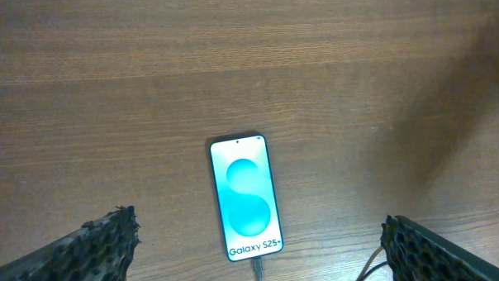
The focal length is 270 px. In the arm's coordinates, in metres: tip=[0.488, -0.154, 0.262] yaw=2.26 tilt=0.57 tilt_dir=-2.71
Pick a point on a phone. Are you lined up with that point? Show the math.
Phone: pixel (239, 153)
Spot straight below the gripper: (231, 175)
Error right in the image ≈ 0.010 m
Error up in the image ≈ 0.029 m
Image right, in the arm's axes = (cos(yaw), sin(yaw)) = (cos(2.26), sin(2.26)) = (-0.636, 0.772)
Image up, in the arm's axes = (-sin(yaw), cos(yaw)) = (-0.772, -0.636)
Move = error right · image right + error up · image up = 0.010 · (-0.636, 0.772) + 0.029 · (-0.772, -0.636) = (-0.029, -0.011) m
Goal = tip + move = (0.488, -0.154) + (-0.029, -0.011) = (0.459, -0.165) m
Distance to move = √((-0.029)² + (-0.011)²) = 0.031 m
Lined up (within 0.02 m)? 0.031 ≥ 0.02, so no
